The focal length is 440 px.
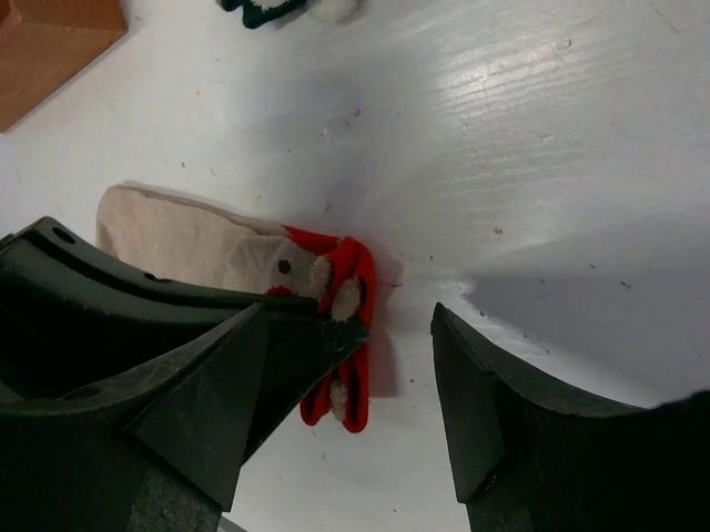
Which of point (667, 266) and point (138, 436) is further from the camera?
point (667, 266)

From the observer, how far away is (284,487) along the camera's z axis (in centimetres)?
28.4

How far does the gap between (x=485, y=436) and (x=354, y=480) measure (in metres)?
0.177

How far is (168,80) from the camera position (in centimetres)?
22.3

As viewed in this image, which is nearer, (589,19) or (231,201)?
(589,19)

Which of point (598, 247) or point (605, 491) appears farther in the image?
point (598, 247)

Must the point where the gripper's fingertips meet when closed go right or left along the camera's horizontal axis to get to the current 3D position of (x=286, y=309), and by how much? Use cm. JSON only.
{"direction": "left", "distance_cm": 2.4}

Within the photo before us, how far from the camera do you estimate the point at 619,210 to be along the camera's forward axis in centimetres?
11.9

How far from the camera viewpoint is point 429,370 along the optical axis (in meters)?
0.178

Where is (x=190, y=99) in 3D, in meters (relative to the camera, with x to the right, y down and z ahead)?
(-0.087, -0.083, 0.217)

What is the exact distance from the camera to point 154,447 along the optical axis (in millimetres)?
71

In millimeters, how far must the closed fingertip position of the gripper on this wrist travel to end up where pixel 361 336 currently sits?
28

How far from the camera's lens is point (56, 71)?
26.5 centimetres

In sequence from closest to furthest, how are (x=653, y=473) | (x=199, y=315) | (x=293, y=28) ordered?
(x=653, y=473) → (x=199, y=315) → (x=293, y=28)

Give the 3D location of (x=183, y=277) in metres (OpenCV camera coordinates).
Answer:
(-0.114, 0.009, 0.274)

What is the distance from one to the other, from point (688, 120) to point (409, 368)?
0.418 ft

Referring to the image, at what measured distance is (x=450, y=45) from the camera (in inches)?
5.22

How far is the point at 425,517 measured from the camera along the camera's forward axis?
208 mm

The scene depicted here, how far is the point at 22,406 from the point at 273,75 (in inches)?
6.00

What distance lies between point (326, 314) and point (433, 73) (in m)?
0.093

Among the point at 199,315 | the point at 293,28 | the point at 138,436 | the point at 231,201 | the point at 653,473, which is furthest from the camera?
the point at 231,201

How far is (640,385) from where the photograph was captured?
5.13 inches

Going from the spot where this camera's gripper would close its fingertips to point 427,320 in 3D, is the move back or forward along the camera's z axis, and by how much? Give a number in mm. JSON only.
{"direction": "forward", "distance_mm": 22}

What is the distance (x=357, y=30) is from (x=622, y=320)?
0.127m

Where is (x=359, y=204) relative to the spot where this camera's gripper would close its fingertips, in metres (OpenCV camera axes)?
(0.004, -0.042, 0.024)

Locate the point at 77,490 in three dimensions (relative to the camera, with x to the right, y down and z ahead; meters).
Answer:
(-0.038, 0.030, 0.057)

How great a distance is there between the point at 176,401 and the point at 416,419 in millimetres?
133
